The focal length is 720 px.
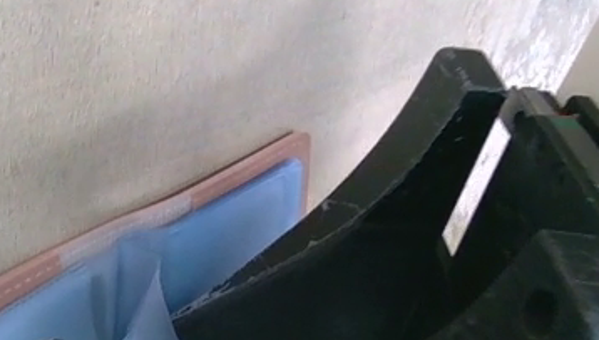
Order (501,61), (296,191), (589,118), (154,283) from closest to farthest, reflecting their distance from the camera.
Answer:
(589,118)
(154,283)
(296,191)
(501,61)

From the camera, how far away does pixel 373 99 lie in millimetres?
279

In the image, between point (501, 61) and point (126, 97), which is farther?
point (501, 61)

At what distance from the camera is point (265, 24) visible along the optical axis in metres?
0.21

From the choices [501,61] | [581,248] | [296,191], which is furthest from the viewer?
[501,61]

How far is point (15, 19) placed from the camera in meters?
0.14

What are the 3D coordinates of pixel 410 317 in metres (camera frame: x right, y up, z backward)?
(0.029, -0.039, -0.194)

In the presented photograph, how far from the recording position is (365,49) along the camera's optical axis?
26.0 centimetres

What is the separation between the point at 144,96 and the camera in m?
0.17

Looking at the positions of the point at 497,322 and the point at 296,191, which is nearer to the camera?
the point at 497,322

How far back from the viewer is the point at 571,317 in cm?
11.2

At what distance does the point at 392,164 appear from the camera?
0.18 metres

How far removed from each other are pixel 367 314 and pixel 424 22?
5.57 inches

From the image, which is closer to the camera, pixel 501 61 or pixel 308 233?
pixel 308 233

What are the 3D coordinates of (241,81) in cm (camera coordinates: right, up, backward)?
(-1.7, 2.5, -20.6)

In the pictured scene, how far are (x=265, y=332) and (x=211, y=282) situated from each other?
3.2 cm

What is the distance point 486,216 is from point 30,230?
10.4cm

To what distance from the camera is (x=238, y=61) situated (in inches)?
7.94

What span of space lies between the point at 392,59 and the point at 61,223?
157 mm

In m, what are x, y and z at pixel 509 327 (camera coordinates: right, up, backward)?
(0.035, -0.027, -0.125)

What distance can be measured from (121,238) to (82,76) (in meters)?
0.04

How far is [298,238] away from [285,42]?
0.06 meters

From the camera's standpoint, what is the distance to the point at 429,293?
0.622 feet
